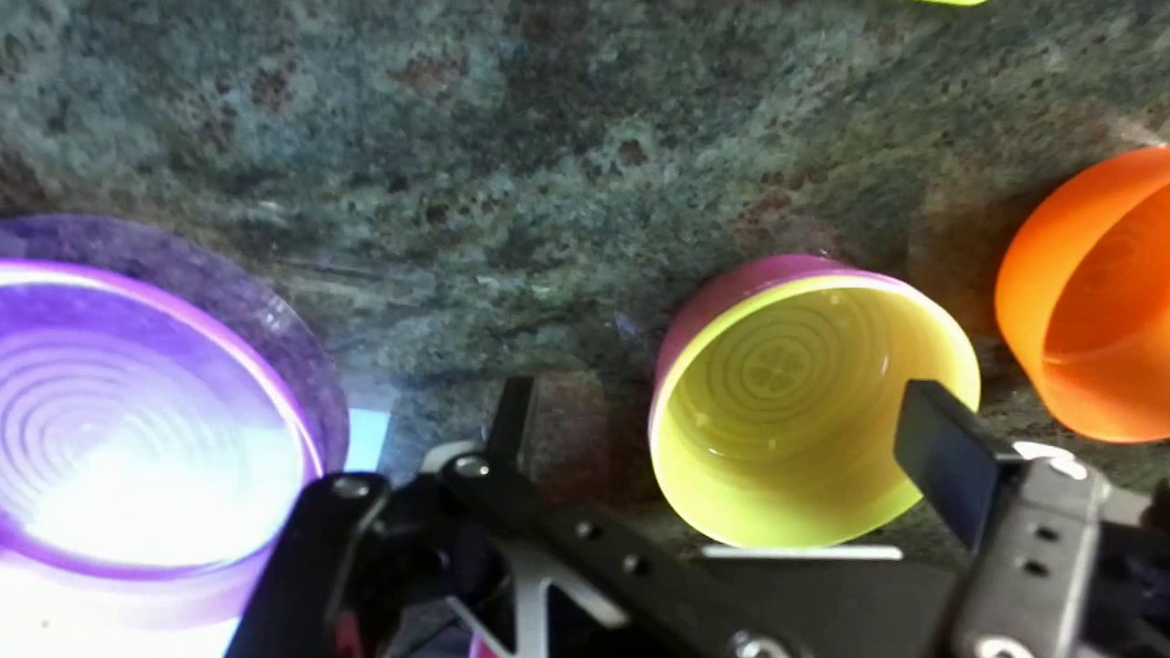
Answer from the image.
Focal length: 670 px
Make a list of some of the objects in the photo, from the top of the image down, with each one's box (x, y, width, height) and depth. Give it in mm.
orange cup: [995, 148, 175, 294], 288 mm
yellow cup: [649, 255, 331, 292], 288 mm
purple bowl: [0, 260, 324, 367], 284 mm

